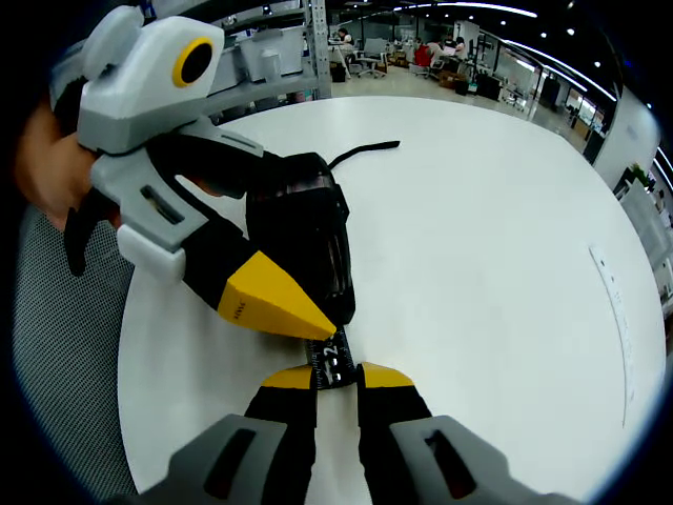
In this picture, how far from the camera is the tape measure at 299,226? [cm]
It's 8.9 centimetres away.
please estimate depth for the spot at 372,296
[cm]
Maybe 14.9 centimetres.
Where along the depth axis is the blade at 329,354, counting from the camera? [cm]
11.1 centimetres or so.
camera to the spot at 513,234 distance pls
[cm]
It's roughly 17.1 centimetres from the lens.
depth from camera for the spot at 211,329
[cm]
13.9 centimetres.
